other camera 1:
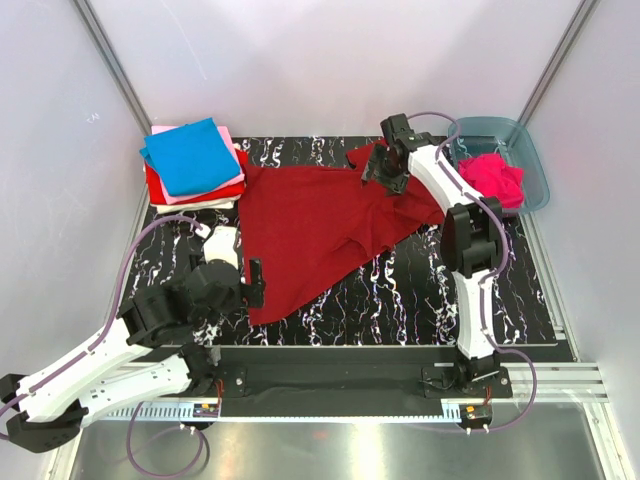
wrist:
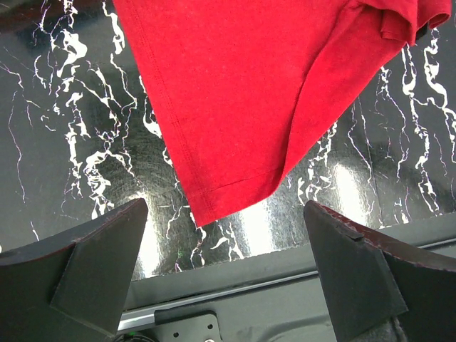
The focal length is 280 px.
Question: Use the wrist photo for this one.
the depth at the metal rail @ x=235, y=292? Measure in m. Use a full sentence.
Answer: The depth of the metal rail @ x=235, y=292 is 0.340m.

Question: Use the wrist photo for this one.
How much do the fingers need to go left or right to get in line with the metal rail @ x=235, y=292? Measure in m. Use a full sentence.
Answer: The side offset from the fingertips to the metal rail @ x=235, y=292 works out to 0.010m to the right.

